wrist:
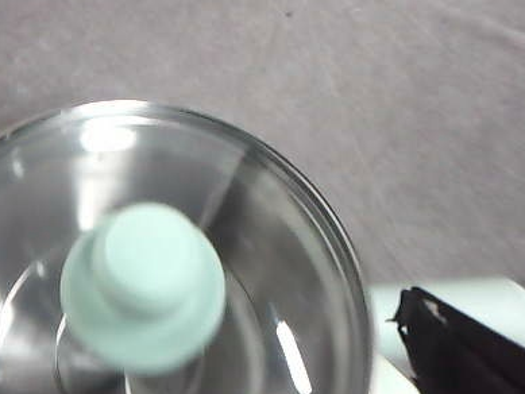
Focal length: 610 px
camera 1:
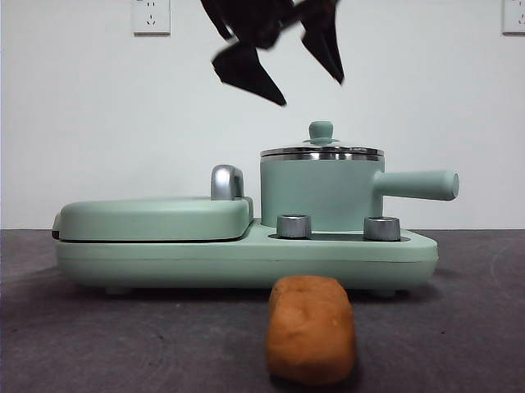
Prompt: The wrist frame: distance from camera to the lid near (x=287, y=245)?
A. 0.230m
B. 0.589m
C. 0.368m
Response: A.

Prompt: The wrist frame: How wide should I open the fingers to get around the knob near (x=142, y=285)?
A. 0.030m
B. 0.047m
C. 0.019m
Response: B.

